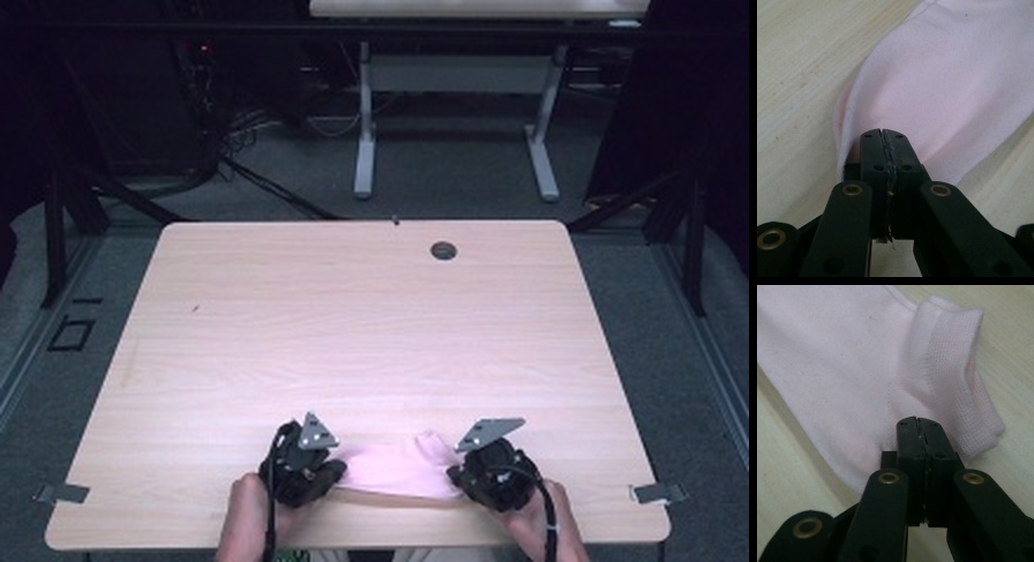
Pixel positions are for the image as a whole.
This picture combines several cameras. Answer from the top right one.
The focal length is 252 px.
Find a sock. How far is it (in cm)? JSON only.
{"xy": [961, 74], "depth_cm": 11.7}
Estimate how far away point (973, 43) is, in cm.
12.5
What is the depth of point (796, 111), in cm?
12.1
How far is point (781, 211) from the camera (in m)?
0.106
